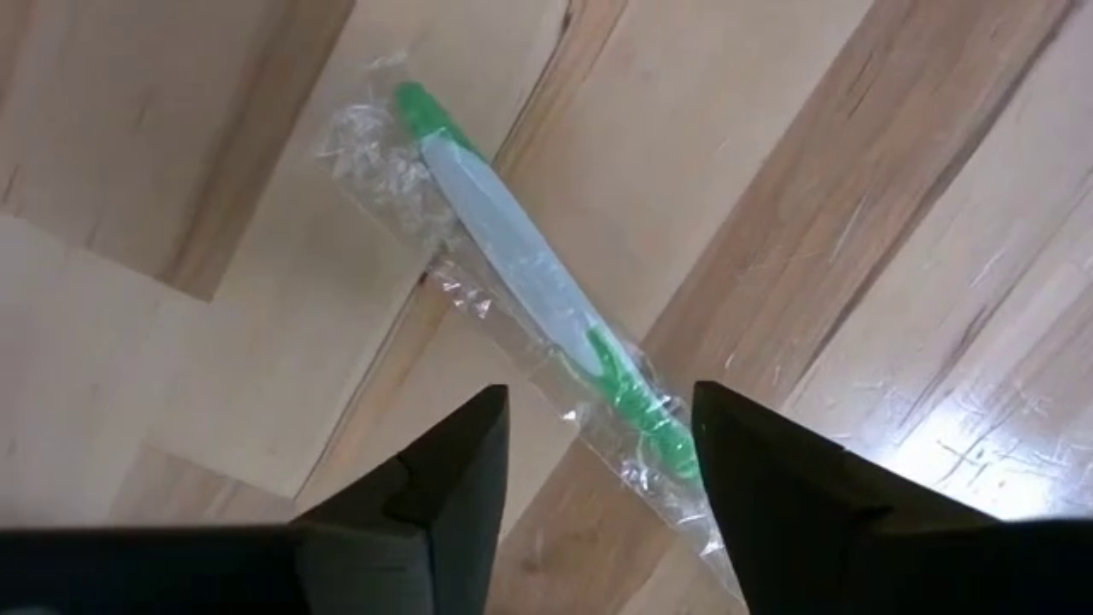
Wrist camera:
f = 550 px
Operator: how big is the toothbrush lengthwise
(Unit: centimetres) No need to be exact. Just the number.
Robot: 12
Operator: Give me the depth of the toothbrush. (Unit: centimetres) No need to be exact. Just the number.
Robot: 11
